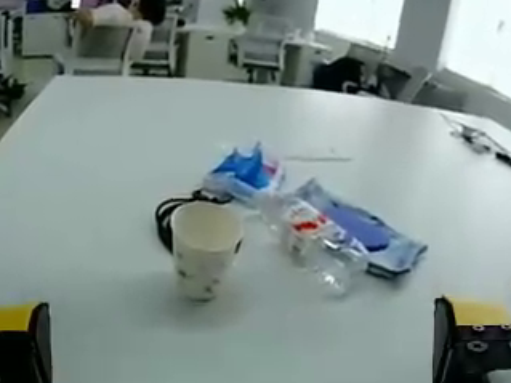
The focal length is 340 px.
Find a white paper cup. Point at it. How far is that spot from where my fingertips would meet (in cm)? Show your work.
Where the fingertips would meet: at (224, 292), depth ≈ 12.4 cm
White paper cup: at (207, 229), depth ≈ 32.6 cm
Forward = object depth - fingertip depth = 32.6 - 12.4 = 20.2 cm
Right of the fingertips ≈ -2.1 cm
Down from the fingertips ≈ 1.6 cm
Total distance = sqrt(forward^2 + right^2 + down^2) = sqrt(20.2^2 + (-2.1)^2 + 1.6^2) = 20.4 cm
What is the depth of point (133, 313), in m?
0.293
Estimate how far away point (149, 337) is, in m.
0.272
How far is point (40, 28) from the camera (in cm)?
423.9
